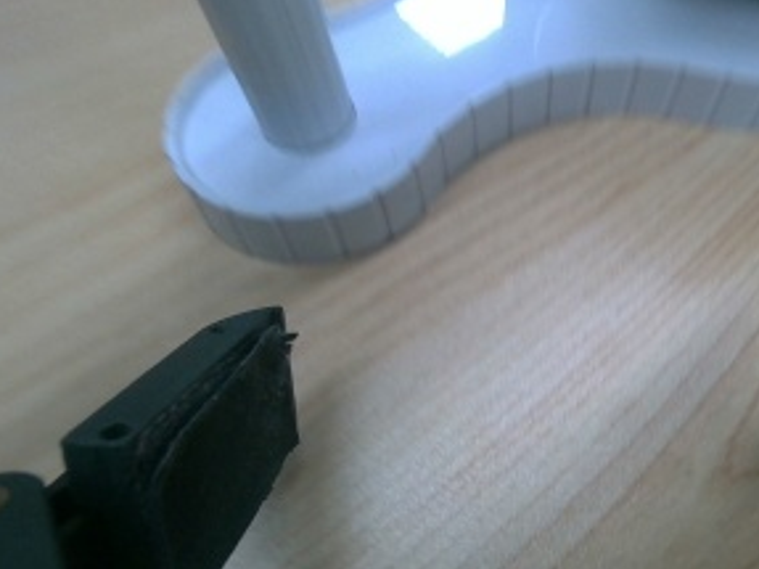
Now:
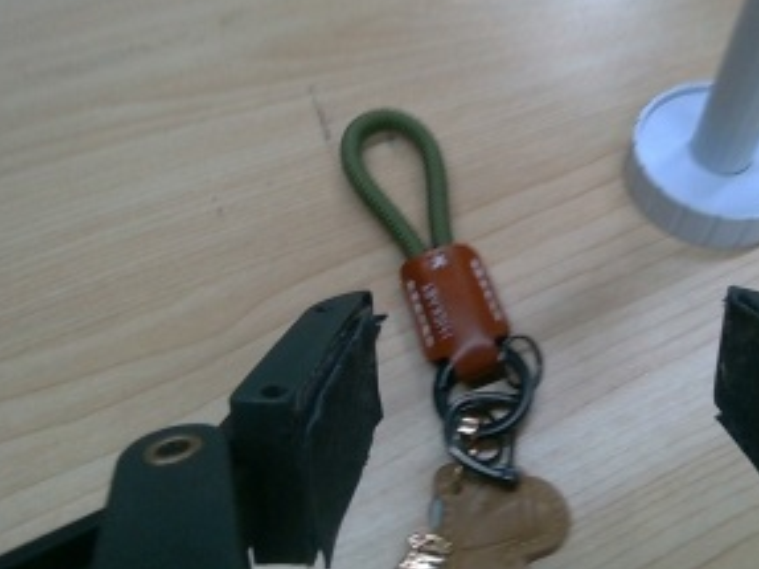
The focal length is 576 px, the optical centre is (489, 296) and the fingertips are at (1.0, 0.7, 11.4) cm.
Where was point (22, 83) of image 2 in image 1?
out of view
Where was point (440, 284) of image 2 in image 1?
out of view
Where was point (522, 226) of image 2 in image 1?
[15, 285]
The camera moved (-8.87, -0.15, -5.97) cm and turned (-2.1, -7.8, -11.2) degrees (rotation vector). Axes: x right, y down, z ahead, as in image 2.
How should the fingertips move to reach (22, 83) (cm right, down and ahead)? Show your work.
In image 1: out of view, so can't triangulate
Estimated depth ≈ 22.2 cm
Right of the camera ≈ -18.2 cm
Down from the camera ≈ -8.3 cm
Offset = (right, down, depth) - fingertips = (-18.2, -8.3, 22.2) - (1.0, 0.7, 11.4) = (-19.2, -9.0, 10.8) cm
Between the fingers? no
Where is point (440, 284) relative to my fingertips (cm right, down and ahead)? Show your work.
In image 1: out of view, so can't triangulate
Estimated depth ≈ 16.4 cm
Right of the camera = (x - centre x) × depth / focal length = (440 - 489) × 16.4 / 576 = -1.4 cm
Down from the camera = (y - centre y) × depth / focal length = (284 - 296) × 16.4 / 576 = -0.3 cm
Offset = (right, down, depth) - fingertips = (-1.4, -0.3, 16.4) - (1.0, 0.7, 11.4) = (-2.4, -1.0, 5.0) cm
Between the fingers? no
